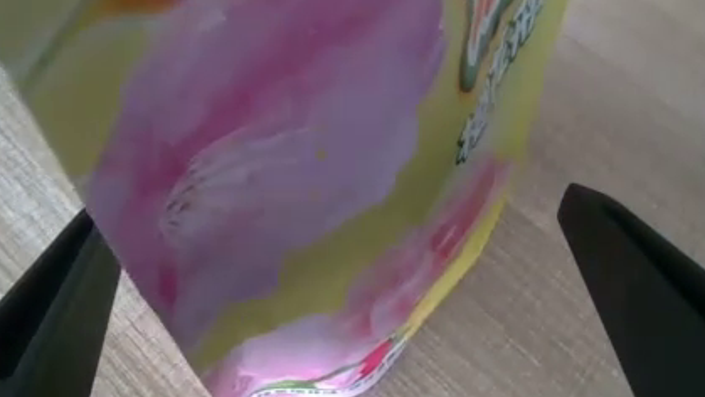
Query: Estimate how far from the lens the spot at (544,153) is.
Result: Looking through the camera, the spot at (544,153) is about 0.243 metres away.
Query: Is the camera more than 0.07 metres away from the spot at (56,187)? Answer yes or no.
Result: Yes
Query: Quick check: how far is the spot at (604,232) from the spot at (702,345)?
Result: The distance separating the spot at (604,232) and the spot at (702,345) is roughly 0.031 metres.
